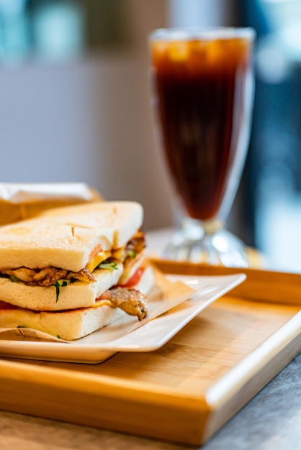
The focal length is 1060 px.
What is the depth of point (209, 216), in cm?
85.4
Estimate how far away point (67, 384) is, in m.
0.55
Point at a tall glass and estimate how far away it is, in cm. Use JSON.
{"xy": [203, 133], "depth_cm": 82.0}
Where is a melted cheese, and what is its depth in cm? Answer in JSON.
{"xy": [104, 257], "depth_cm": 64.9}
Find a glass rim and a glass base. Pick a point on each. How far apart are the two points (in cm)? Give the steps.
Glass rim: pixel (201, 33), depth ≈ 81.6 cm
Glass base: pixel (206, 246), depth ≈ 82.7 cm
Difference across the image ≈ 16.5 cm
Depth difference = 82.7 - 81.6 = 1.1 cm
Distance = √(difference across the image² + depth difference²) = √(16.5² + 1.1²) = 16.5 cm
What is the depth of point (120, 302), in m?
0.64
